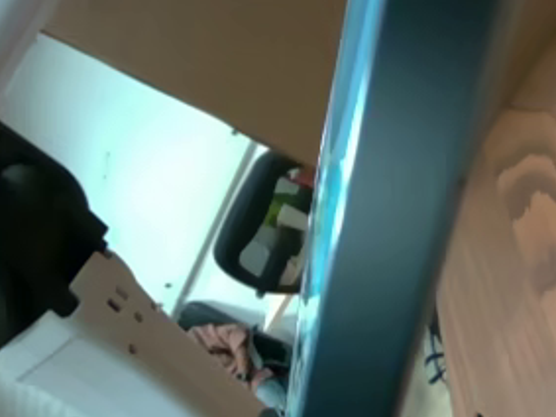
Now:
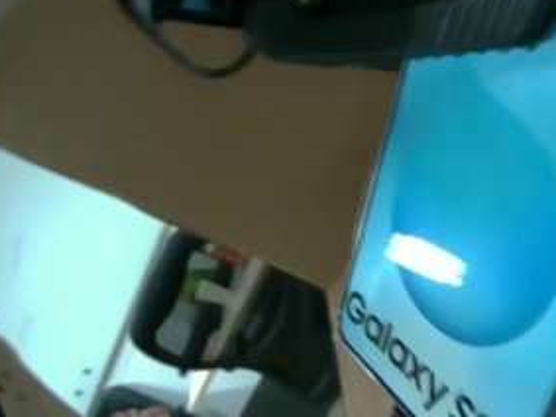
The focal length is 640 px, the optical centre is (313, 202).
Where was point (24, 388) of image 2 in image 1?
[140, 308]
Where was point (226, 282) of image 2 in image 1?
[306, 207]
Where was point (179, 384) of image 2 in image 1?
[256, 305]
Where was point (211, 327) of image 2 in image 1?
[290, 252]
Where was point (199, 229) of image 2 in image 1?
[295, 153]
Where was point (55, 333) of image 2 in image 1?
[140, 247]
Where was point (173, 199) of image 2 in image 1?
[271, 121]
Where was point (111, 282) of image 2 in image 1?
[193, 201]
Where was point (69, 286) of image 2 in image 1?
[154, 203]
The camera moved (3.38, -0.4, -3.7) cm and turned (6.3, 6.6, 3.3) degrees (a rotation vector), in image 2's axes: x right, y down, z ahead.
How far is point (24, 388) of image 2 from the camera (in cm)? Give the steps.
Match in image 1: (140, 308)
Lens distortion: small
Corrected for the turn = (140, 308) rotated by (-6.3, -6.6, -3.3) degrees = (61, 400)
Disparity in x = 61 - 24 = 37 px
Pixels from centre = 61 - 313 = -252 px
Depth = (focal length * move right - pixels from centre * move ahead) / disparity = (640 * 3.38 - (-252) * (-3.7)) / 37 = (2163.2 - 932.4) / 37 = 1230.8 / 37 = 33.3 cm
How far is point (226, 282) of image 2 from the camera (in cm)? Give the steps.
Match in image 1: (306, 207)
Lens distortion: small
Corrected for the turn = (306, 207) rotated by (-6.3, -6.6, -3.3) degrees = (234, 281)
Disparity in x = 234 - 226 = 8 px, too small to triangulate
Depth by eye ~ 221.0 cm
